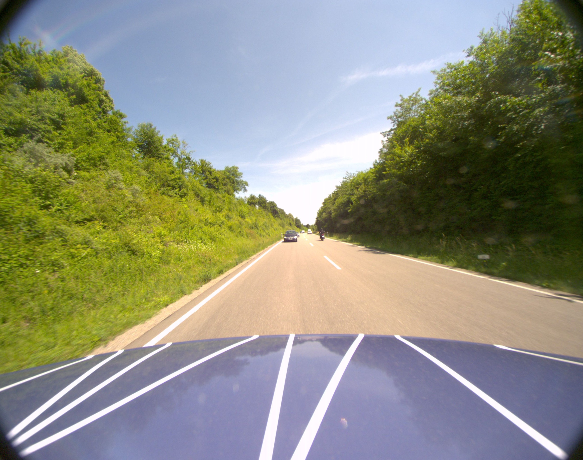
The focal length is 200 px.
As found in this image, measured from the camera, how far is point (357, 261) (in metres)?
10.6

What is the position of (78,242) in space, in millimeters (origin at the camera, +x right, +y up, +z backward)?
(-7691, -376, -7361)

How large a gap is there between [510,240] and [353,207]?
24436 mm

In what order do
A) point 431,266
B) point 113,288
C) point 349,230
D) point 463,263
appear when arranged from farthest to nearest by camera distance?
point 349,230, point 431,266, point 463,263, point 113,288

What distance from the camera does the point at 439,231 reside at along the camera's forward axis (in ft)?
48.7

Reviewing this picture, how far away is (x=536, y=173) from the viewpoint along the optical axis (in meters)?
8.62

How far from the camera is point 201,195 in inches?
1339

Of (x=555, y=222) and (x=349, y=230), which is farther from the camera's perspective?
(x=349, y=230)

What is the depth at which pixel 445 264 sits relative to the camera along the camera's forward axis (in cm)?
914

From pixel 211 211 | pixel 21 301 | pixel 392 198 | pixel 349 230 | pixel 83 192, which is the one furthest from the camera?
pixel 349 230

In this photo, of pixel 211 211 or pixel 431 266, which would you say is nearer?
pixel 431 266

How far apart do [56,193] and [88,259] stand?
4.53 m

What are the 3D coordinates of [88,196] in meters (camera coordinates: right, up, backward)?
(-11.85, 2.10, -11.85)

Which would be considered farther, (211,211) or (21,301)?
(211,211)

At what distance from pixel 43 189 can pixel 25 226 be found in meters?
3.84

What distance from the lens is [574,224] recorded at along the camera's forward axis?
7.79m

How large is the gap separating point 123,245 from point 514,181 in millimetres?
17641

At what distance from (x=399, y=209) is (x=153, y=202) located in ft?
72.6

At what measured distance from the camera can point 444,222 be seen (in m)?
14.2

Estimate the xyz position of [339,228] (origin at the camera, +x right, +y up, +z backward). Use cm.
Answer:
(1223, 87, -5382)

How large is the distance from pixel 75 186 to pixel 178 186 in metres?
15.0

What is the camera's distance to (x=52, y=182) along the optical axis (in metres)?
8.74

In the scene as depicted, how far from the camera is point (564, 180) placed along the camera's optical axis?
808 cm
